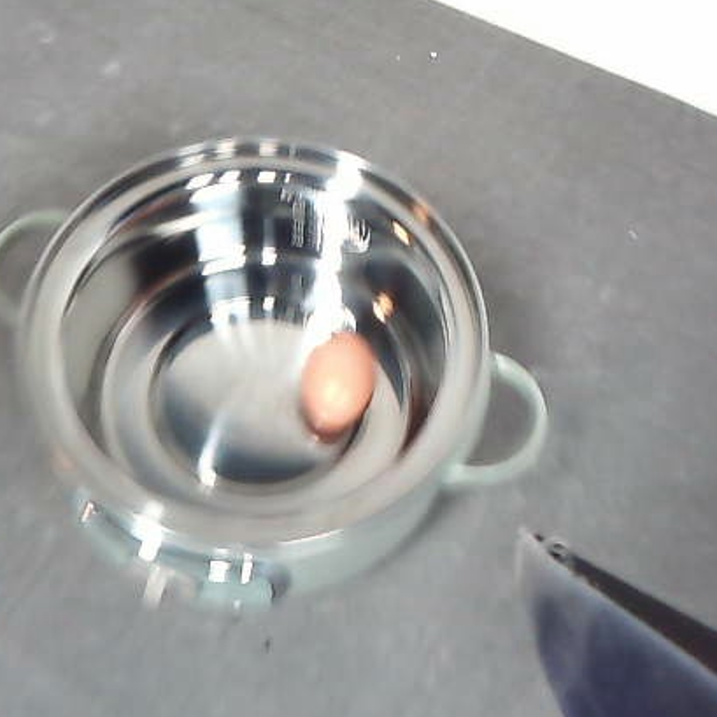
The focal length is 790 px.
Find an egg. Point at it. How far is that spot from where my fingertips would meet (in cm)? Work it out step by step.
Where the fingertips would meet: pixel (272, 551), depth ≈ 13.4 cm
Egg: pixel (339, 374), depth ≈ 46.8 cm
Forward = object depth − fingertip depth = 46.8 − 13.4 = 33.4 cm
Right of the fingertips ≈ 3.9 cm
Down from the fingertips ≈ -4.1 cm
Total distance = √(forward² + right² + down²) = √(33.4² + 3.9² + (-4.1)²) = 33.9 cm
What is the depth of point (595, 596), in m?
0.111
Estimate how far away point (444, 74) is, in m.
0.628
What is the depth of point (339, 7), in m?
0.654
